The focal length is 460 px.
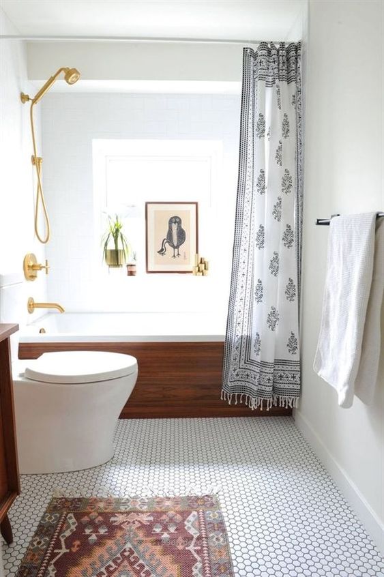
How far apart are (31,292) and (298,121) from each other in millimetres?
2077

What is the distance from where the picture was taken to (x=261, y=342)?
2.61 meters

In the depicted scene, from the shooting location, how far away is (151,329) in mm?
3562

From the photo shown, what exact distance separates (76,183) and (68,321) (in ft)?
3.52

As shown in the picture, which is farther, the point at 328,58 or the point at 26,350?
the point at 26,350

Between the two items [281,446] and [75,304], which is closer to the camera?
[281,446]

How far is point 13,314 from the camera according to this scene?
2303mm

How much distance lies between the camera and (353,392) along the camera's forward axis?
1697mm

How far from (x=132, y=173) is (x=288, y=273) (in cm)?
182

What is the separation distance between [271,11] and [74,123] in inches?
65.1

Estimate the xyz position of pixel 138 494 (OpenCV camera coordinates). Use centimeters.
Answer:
(-23, 90, 202)

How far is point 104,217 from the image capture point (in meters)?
3.80

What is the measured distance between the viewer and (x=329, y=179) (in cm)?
221

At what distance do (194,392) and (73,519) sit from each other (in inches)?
45.1

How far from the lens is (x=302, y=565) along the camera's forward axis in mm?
1594

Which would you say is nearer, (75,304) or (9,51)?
(9,51)

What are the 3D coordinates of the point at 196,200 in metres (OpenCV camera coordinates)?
(0.04, -0.73, 3.83)

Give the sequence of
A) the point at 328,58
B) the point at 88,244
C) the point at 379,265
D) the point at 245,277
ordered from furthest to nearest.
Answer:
1. the point at 88,244
2. the point at 245,277
3. the point at 328,58
4. the point at 379,265

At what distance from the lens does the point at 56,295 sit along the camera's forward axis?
3682mm

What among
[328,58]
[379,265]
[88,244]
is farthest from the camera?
[88,244]

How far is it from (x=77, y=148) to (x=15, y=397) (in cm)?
215

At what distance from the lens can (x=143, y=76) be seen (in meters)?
3.08

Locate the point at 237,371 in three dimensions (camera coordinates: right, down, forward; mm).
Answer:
(265, 481, 2697)
